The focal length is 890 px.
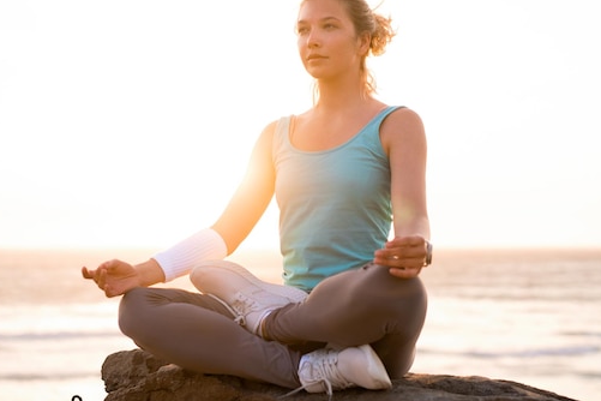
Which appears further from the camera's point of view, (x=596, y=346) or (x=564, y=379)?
(x=596, y=346)

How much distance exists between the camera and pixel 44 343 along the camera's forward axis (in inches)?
741

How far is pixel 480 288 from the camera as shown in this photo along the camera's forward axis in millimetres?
41087

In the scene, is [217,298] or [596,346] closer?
[217,298]

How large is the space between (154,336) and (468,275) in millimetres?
50496

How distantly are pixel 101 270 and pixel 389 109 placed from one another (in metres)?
1.31

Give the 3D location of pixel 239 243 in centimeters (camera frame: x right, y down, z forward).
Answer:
(-27, 19, 399)

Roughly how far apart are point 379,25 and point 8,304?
95.7ft

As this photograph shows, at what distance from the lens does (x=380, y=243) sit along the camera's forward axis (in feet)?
11.9

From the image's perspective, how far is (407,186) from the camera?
3.37 metres

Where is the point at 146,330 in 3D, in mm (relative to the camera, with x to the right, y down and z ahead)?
(-574, 487, 3355)

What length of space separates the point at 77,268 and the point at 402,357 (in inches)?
2313

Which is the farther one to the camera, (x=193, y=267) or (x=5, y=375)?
(x=5, y=375)

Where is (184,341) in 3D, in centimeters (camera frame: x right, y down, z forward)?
(-43, 52, 332)

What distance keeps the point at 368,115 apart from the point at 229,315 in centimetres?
100

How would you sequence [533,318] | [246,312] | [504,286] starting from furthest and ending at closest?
[504,286] > [533,318] > [246,312]

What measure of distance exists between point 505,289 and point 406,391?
3830cm

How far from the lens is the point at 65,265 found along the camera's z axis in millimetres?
62963

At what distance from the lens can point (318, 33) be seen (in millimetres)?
3738

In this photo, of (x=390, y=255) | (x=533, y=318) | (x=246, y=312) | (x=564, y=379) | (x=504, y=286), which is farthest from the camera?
(x=504, y=286)

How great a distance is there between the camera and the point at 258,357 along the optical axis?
331 cm

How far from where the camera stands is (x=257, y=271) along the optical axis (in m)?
55.7

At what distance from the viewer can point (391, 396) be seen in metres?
3.22
